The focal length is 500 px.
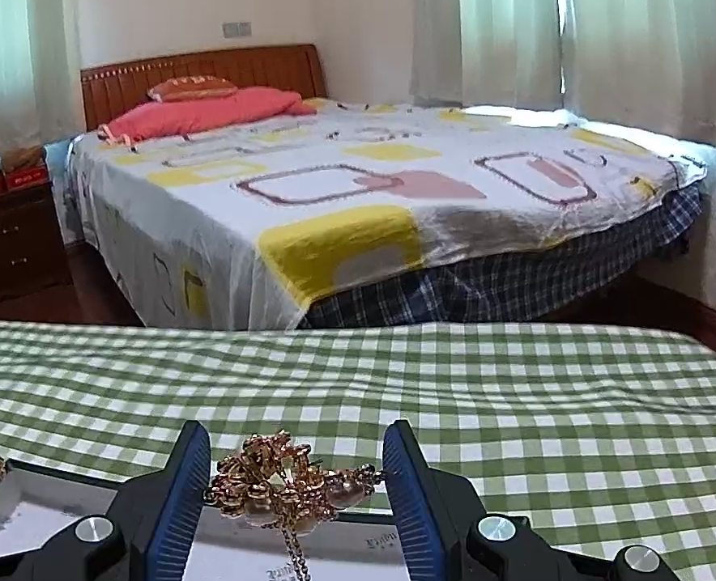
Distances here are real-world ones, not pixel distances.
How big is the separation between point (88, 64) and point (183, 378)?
2.32m

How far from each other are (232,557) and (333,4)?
2843 millimetres

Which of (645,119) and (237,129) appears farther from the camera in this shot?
(237,129)

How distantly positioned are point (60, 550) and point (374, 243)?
1.846ft

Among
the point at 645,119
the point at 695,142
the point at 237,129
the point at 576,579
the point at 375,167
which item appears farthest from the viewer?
the point at 237,129

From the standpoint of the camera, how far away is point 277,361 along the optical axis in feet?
1.51

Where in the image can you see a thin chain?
(306, 580)

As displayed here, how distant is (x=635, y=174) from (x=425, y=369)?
100.1 centimetres

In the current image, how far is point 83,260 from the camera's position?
2124 mm

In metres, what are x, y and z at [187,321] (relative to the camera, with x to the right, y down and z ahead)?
(-0.283, 0.051, 0.797)

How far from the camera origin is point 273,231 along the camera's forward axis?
570mm

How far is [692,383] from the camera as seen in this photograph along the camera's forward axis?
0.40 metres

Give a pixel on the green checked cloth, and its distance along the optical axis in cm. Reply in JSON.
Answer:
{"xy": [622, 437], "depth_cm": 31.6}

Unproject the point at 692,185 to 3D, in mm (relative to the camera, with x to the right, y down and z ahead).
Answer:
(996, -313, 1207)

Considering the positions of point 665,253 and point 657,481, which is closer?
point 657,481

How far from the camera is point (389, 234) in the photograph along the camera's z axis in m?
0.62

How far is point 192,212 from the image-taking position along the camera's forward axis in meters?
0.69

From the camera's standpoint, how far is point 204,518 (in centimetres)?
25.1

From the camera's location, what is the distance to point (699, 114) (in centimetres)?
115.7
